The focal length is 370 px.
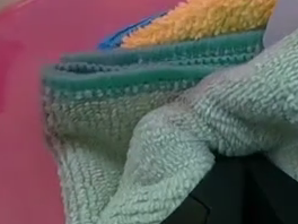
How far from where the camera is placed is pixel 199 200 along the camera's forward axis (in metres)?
0.071

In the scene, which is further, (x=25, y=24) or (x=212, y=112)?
(x=25, y=24)

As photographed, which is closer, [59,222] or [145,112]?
[145,112]

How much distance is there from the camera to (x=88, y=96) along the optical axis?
10.9 cm

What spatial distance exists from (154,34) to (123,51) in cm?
1.0

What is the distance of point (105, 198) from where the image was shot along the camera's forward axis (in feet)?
0.343

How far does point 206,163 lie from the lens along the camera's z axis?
0.088 metres

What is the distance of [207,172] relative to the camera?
3.43 inches

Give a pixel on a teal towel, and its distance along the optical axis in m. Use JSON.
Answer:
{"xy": [157, 73], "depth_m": 0.104}

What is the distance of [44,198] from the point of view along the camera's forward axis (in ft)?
0.497

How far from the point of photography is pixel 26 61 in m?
0.149

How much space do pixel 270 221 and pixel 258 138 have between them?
0.080ft

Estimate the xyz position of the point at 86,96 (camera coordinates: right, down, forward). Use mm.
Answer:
(-17, -4, 109)

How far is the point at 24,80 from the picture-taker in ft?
0.493

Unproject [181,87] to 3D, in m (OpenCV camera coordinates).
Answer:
(0.009, -0.007, 0.104)

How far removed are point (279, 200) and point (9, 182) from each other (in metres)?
0.118

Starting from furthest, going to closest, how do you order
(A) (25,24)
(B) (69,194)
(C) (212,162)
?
(A) (25,24) > (B) (69,194) > (C) (212,162)

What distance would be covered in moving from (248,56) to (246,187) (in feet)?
0.125
